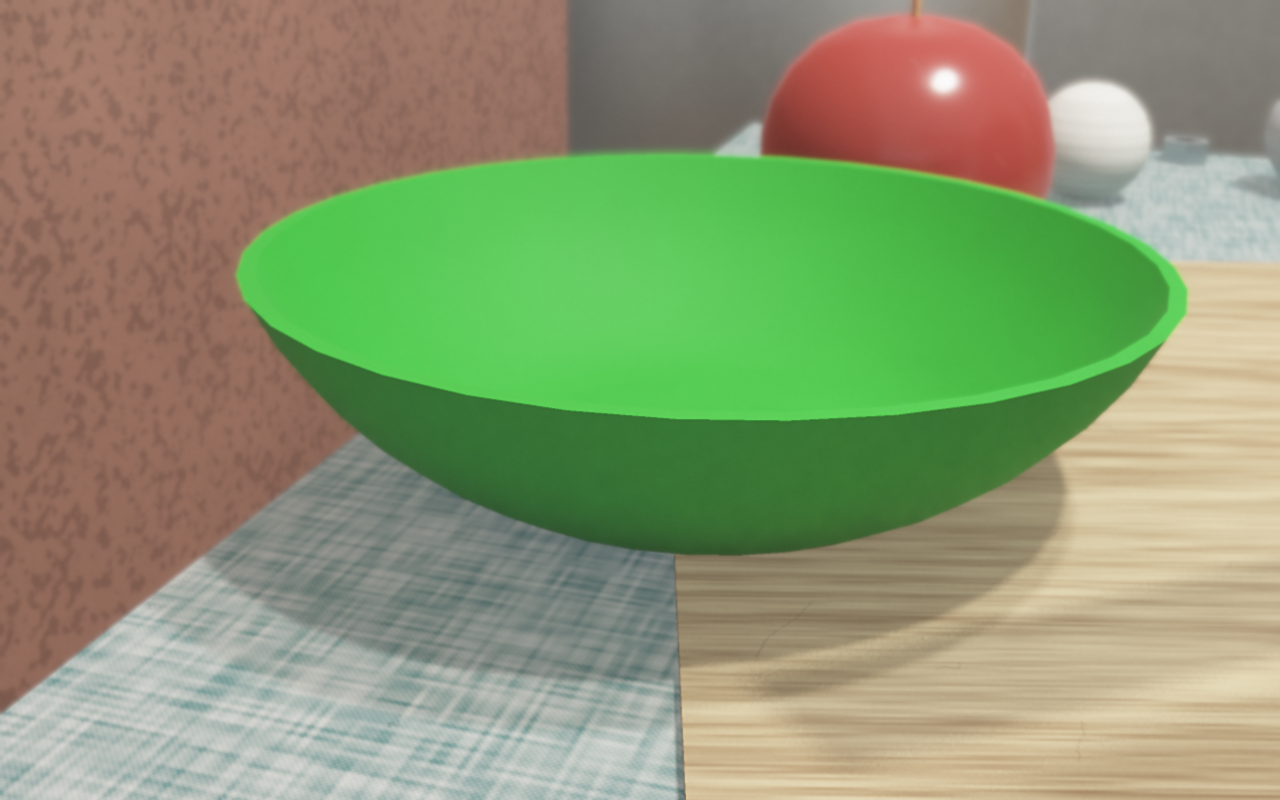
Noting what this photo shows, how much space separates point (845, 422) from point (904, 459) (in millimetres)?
14

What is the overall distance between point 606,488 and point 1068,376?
0.067m

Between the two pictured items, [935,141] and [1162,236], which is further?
[1162,236]

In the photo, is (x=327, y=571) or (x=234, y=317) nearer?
(x=327, y=571)

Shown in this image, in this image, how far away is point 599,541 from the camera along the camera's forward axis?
0.759ft

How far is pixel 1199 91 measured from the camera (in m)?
3.148

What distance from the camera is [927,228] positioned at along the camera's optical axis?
0.321 meters

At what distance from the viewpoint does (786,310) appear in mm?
327

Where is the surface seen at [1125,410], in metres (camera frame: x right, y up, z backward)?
(0.104, -0.002, -0.310)

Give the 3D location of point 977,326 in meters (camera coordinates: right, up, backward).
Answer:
(0.070, 0.015, -0.301)

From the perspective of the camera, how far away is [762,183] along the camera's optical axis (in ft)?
1.111

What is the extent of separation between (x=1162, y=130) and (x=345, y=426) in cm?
303.6

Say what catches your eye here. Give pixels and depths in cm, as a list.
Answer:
- ball (1097,141): 47.6 cm
- bowl (710,333): 32.6 cm

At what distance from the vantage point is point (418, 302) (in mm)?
303

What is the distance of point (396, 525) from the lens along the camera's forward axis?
0.260 m

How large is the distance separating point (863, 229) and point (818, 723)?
157mm

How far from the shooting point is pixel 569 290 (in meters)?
0.327

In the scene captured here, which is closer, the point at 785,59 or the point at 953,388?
the point at 953,388
